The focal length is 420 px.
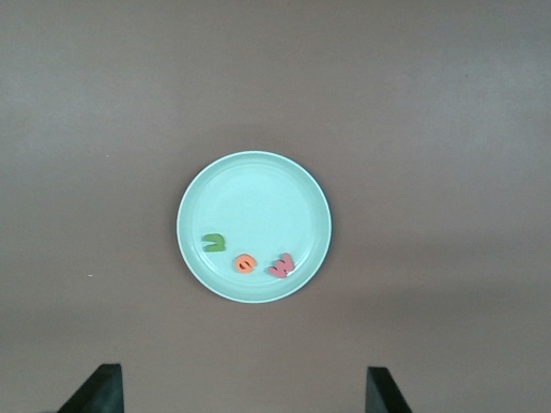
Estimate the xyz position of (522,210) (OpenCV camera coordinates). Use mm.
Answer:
(346, 5, 575)

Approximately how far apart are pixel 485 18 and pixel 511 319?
1.371ft

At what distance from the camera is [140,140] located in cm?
54.0

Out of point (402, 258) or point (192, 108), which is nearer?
point (192, 108)

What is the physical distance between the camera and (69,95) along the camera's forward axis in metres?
0.530

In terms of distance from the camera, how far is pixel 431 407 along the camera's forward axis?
603 mm

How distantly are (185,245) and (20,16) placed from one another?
0.347m

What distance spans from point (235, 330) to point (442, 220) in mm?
325

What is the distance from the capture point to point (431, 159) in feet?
1.841

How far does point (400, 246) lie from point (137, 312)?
0.376 m

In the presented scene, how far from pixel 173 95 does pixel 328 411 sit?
0.495 m

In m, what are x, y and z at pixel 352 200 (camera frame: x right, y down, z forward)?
(0.104, -0.008, 0.562)

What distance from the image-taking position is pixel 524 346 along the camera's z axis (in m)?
0.599

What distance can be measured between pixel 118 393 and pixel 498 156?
571 mm

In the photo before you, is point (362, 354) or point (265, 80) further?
point (362, 354)

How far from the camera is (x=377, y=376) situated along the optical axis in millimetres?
135

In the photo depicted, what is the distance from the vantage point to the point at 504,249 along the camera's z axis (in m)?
0.580

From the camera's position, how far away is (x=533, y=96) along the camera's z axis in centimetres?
55.8

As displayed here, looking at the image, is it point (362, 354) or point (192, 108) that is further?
point (362, 354)

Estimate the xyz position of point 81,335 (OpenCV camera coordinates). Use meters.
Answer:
(-0.270, 0.180, 0.566)

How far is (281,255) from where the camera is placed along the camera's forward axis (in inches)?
22.05
